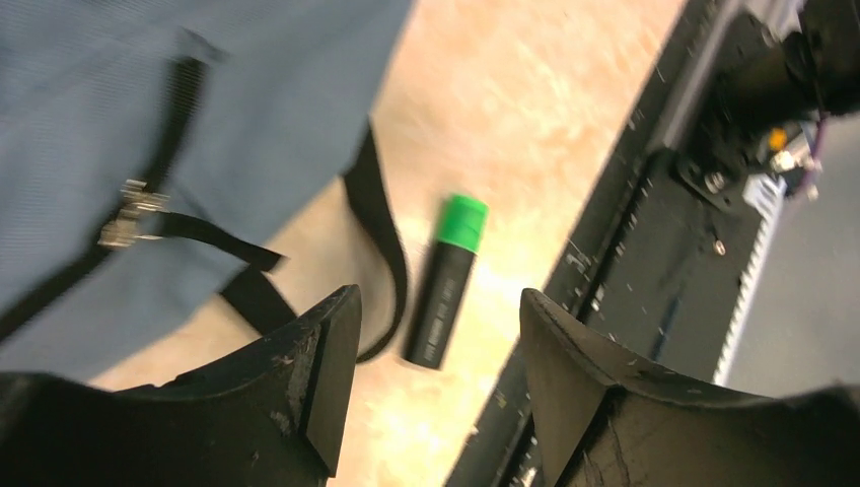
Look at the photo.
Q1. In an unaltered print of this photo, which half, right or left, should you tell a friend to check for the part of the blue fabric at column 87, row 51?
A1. left

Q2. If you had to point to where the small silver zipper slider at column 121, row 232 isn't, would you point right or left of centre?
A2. right

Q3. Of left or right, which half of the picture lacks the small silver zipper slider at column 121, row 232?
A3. right

